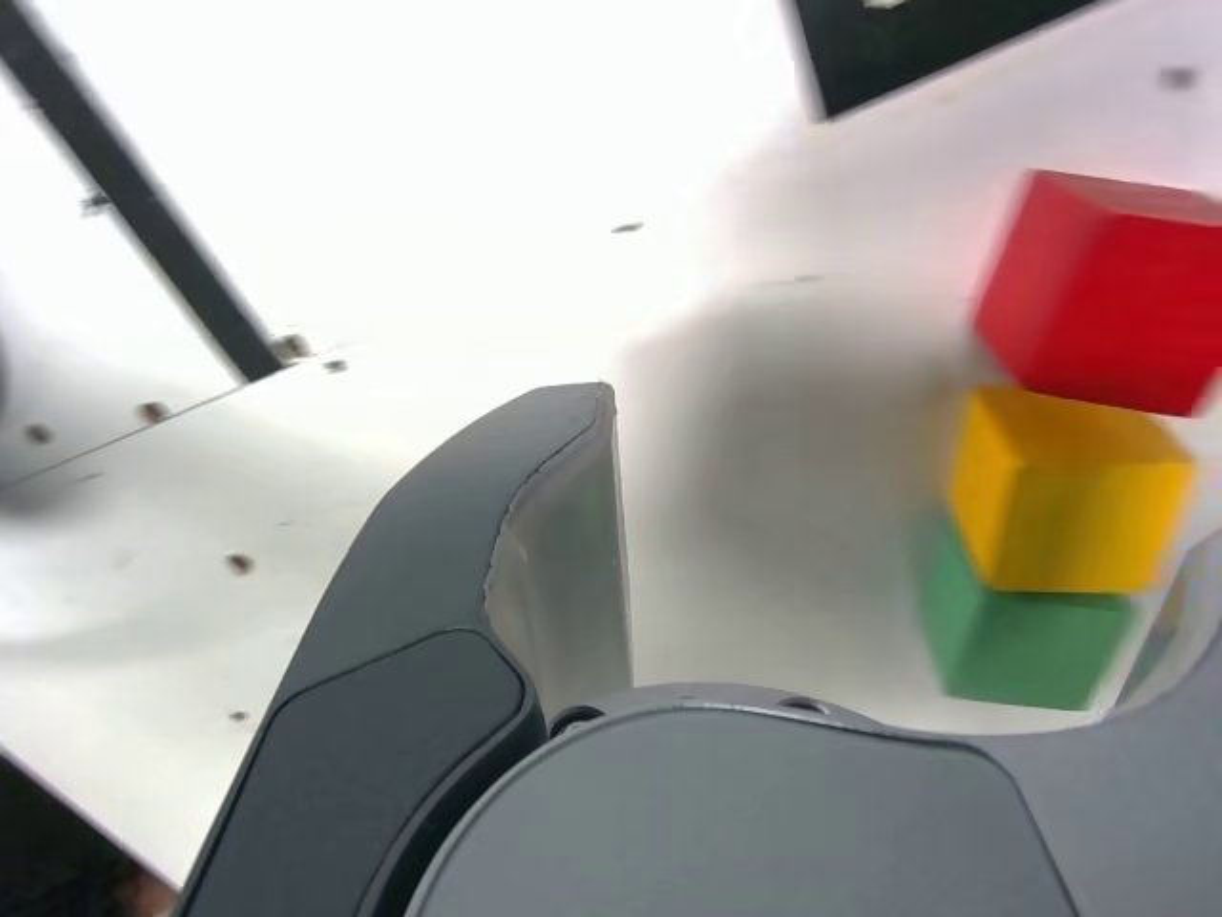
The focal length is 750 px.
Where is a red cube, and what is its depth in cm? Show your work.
Position in the image: (1100, 306)
Edges: (1090, 399), (1121, 182)
Size in pixels = sqrt((1121 - 1090)**2 + (399 - 182)**2) = 219 px
True size ~ 4.9 cm
Distance = focal length * true size / size in pixels = 750 * 4.9 / 219 = 16.8 cm
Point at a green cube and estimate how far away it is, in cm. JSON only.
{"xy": [1007, 648], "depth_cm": 20.7}
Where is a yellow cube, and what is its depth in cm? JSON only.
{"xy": [1066, 488], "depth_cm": 17.7}
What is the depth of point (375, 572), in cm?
8.4
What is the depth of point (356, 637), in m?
0.076
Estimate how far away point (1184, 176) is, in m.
0.172
